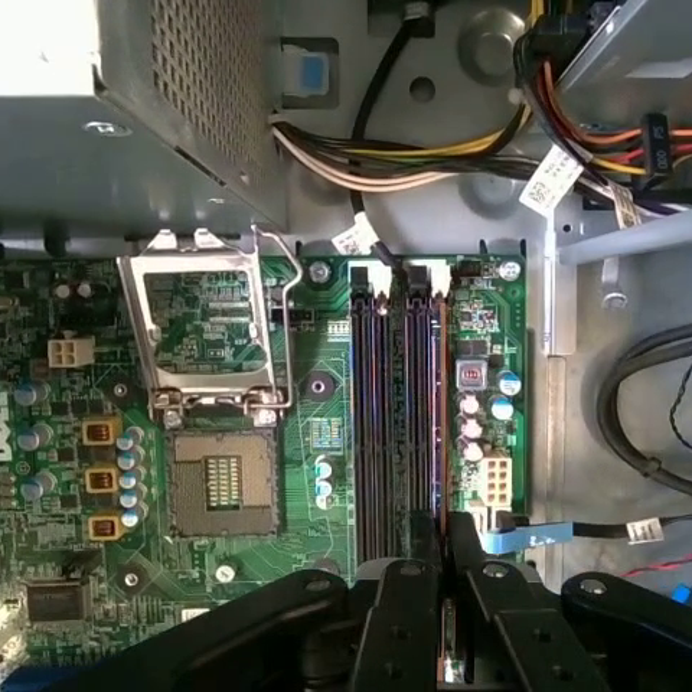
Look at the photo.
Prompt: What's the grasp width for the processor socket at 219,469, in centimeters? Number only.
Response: 3.9

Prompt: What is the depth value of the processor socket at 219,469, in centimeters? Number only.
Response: 21.7

